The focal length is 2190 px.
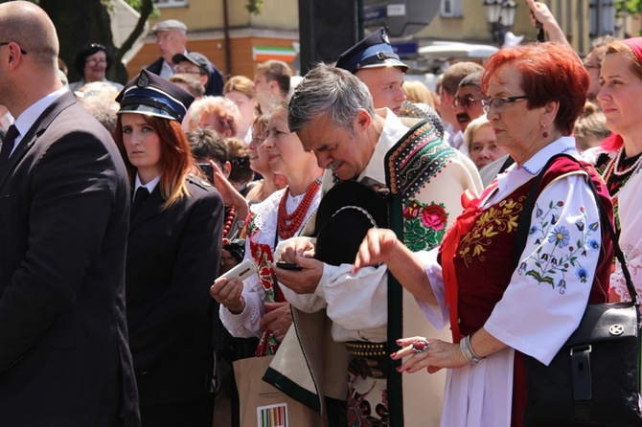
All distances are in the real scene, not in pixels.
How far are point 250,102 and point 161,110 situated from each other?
10.2m

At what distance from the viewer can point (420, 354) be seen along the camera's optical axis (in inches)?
281

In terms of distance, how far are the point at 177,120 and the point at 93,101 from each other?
246 cm

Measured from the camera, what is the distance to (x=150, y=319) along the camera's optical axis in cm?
962

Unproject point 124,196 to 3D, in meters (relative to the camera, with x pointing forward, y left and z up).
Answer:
(7.73, 0.69, 0.06)

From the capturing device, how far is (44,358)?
7316 mm

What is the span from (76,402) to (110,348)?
29cm

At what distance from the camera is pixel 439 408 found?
830cm

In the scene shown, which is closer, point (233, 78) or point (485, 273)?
point (485, 273)

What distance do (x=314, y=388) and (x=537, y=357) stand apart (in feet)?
7.44

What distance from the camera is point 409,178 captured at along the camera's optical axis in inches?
328

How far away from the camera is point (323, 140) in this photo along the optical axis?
27.4ft

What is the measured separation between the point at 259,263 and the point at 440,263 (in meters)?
2.41

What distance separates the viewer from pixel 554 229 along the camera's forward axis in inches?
262

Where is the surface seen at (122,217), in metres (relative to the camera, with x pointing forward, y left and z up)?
(7.73, 0.70, -0.02)

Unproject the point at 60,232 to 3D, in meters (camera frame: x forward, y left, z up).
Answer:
(7.20, 0.85, -0.06)

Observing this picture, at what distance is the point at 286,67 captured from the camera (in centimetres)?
1953

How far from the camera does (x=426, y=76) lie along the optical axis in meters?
36.8

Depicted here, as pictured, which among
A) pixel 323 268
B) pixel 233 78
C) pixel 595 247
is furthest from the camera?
pixel 233 78

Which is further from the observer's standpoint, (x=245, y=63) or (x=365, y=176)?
(x=245, y=63)

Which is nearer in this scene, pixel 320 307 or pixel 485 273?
pixel 485 273

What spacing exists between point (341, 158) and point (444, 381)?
0.94 metres

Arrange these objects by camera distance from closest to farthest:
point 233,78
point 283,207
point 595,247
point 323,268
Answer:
point 595,247 → point 323,268 → point 283,207 → point 233,78
